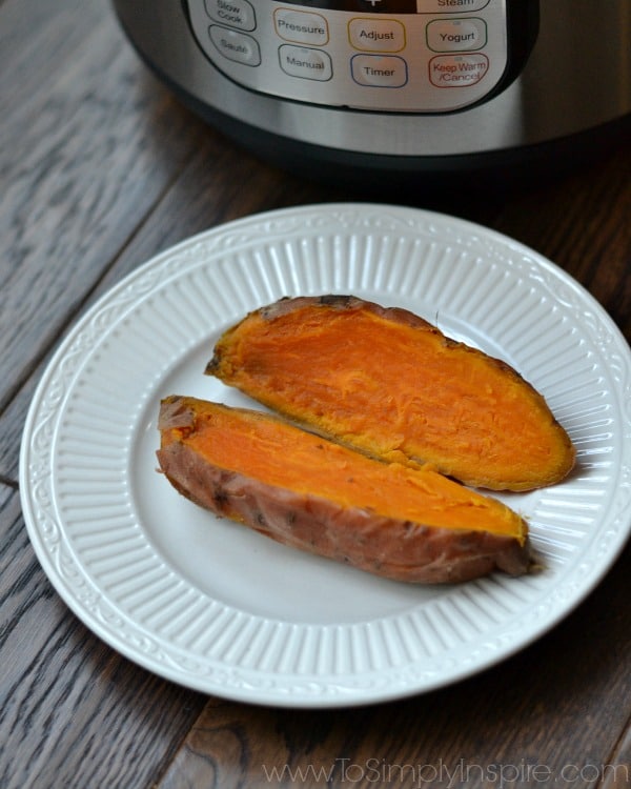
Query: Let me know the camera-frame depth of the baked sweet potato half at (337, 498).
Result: 579 millimeters
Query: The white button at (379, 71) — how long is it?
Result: 22 millimeters
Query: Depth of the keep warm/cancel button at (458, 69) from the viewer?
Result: 623 millimeters
